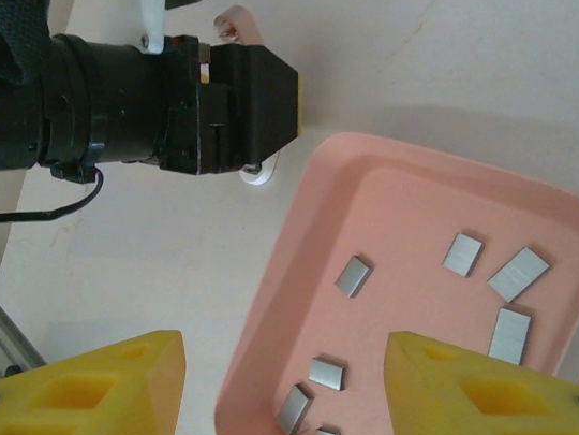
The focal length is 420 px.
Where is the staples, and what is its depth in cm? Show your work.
Pixel: (463, 255)
Edges: (454, 271), (471, 237)
Size in the image = √((471 − 454)² + (271 − 237)²) = 38 px
Physical size ≈ 1.8 cm
Distance = focal length × physical size ÷ size in the image = 420 × 1.8 ÷ 38 = 19.9 cm
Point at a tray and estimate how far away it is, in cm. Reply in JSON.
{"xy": [410, 200], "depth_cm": 22.3}
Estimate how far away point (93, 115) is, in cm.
17.3
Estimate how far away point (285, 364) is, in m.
0.251
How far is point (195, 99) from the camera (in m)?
0.188
